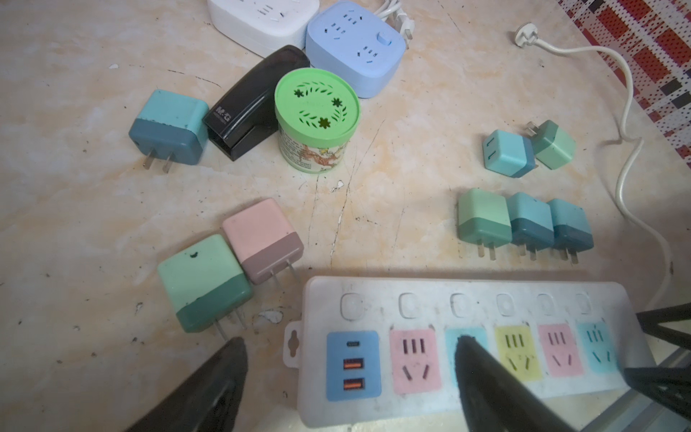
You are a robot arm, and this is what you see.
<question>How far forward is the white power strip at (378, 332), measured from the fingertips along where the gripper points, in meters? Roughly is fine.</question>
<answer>0.05 m.</answer>
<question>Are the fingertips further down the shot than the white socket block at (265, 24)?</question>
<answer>Yes.</answer>
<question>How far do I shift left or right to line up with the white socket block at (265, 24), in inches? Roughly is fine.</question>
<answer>Left 3 in.</answer>
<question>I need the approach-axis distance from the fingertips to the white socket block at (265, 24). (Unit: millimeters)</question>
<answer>231 mm.</answer>
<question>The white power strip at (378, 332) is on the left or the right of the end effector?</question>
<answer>Right.</answer>
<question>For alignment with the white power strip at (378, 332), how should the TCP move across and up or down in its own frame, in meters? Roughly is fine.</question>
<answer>Right 0.02 m, then down 0.05 m.</answer>
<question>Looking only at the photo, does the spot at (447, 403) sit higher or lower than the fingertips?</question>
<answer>Lower.</answer>
